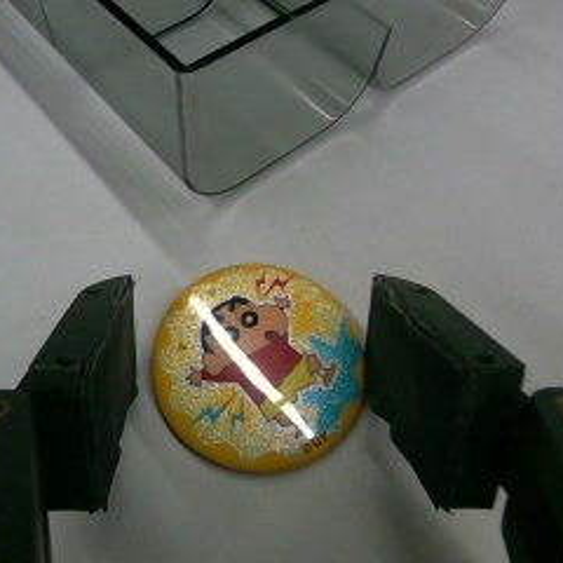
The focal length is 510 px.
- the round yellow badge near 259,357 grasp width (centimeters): 4.2
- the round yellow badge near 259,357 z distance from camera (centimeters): 10.2
